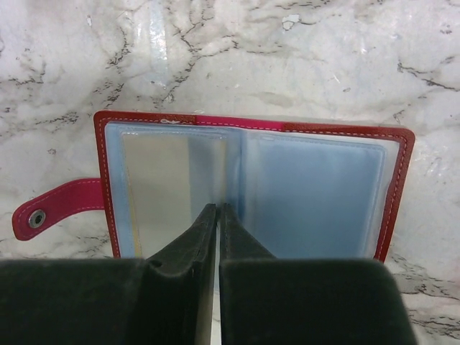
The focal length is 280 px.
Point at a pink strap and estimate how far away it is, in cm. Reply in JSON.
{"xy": [79, 195], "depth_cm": 16.8}
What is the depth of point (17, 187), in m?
0.188
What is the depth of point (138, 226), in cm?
16.9
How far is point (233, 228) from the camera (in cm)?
10.6
